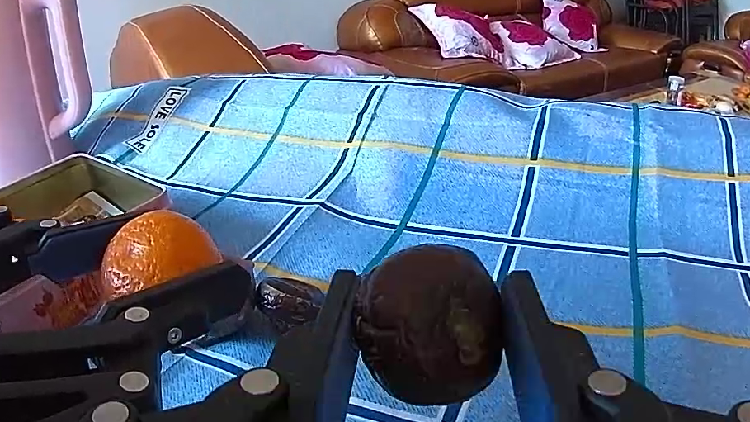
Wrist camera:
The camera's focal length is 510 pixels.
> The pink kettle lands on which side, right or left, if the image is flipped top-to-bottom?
Left
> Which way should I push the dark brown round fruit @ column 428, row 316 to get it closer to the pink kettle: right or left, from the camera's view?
Left
